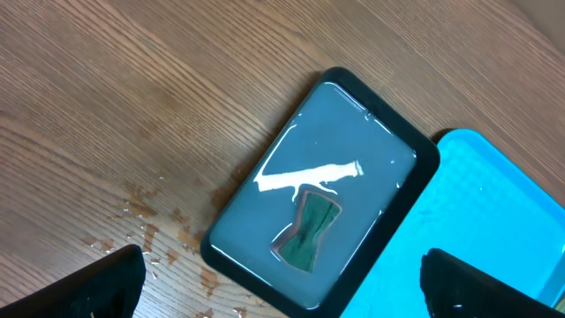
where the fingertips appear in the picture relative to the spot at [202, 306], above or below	above
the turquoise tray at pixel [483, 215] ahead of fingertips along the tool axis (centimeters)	26.6
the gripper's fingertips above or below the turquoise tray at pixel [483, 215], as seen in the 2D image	below
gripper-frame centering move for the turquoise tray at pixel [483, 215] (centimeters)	29.0 to the right, then 18.3 down
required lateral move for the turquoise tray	right
